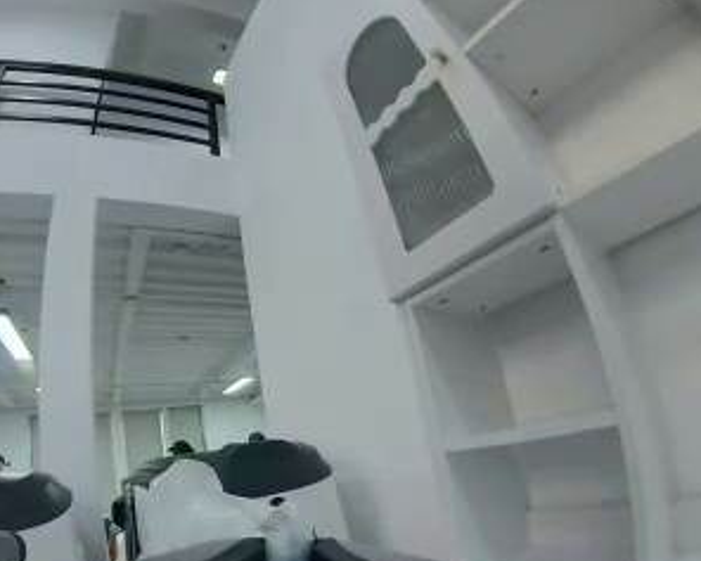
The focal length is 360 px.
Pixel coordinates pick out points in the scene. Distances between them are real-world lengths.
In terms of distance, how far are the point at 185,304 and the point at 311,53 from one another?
2.681 m

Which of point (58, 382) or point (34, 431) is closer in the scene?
point (58, 382)

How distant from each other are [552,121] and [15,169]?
87.06 inches

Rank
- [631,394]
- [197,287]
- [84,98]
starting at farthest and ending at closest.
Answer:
[197,287] → [84,98] → [631,394]

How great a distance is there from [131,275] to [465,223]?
2727 millimetres

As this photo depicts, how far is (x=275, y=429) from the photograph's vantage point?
150.0cm

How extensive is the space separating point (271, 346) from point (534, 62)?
1.420 metres

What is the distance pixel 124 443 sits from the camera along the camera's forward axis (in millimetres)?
4459

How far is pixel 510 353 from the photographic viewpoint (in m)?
0.719

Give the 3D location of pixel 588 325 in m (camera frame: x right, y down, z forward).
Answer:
(0.435, 0.064, 0.605)

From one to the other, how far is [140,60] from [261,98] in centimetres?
247.6

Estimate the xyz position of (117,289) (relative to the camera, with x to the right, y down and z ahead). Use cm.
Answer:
(-197.9, 0.6, 270.1)

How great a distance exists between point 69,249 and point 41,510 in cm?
134.3

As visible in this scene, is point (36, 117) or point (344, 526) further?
point (36, 117)

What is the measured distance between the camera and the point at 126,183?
176.5 centimetres

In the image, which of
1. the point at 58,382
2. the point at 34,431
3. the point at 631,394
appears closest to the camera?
the point at 631,394

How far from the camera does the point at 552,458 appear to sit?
60.0cm

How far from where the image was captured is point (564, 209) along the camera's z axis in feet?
1.444

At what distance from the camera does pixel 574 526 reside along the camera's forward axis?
20.69 inches

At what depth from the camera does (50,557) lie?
1.342 feet

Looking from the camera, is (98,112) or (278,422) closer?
(278,422)

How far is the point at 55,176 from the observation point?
4.998ft

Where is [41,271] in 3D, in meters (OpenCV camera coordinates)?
(-2.417, -0.200, 2.267)
